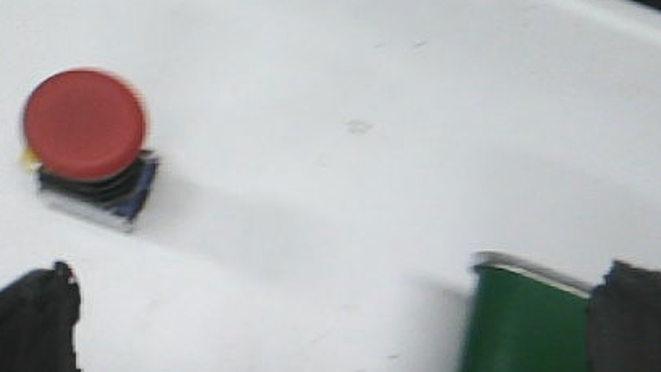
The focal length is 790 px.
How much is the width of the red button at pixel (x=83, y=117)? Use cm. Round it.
I'd say 4 centimeters.
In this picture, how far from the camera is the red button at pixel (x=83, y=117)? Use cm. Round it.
It's about 25 centimeters away.
